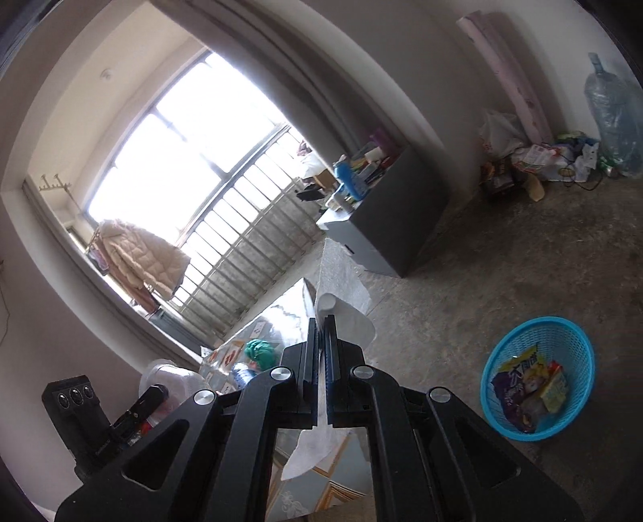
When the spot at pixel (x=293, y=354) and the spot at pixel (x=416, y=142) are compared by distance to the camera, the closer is the spot at pixel (x=293, y=354).
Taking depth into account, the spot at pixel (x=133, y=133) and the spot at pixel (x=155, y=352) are 229.2 cm apart.
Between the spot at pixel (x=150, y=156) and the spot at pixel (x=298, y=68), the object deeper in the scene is the spot at pixel (x=150, y=156).
